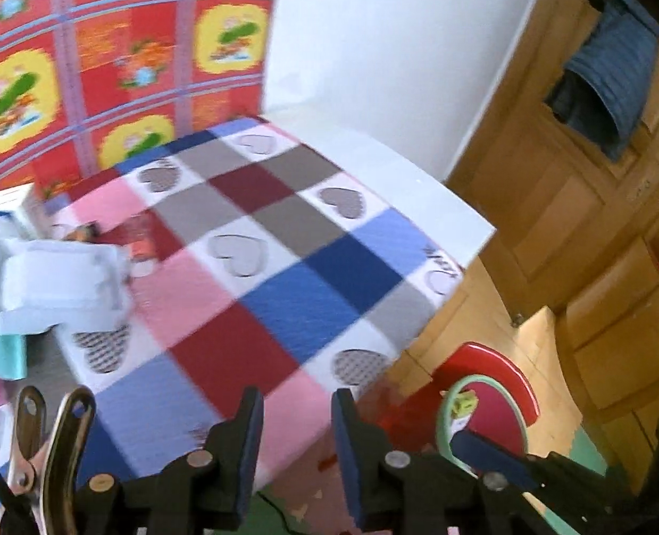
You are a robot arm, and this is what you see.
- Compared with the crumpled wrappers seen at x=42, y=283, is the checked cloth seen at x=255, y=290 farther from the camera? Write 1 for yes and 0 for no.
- 1
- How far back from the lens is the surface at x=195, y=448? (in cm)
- The depth is 18.4cm.
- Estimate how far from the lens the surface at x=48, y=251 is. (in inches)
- That's 6.9in.
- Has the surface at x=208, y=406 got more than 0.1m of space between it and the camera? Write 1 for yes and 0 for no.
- 1
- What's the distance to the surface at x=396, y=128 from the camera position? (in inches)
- 36.7in, roughly.
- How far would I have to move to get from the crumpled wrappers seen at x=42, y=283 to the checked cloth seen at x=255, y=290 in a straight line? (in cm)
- It's about 17.9cm.
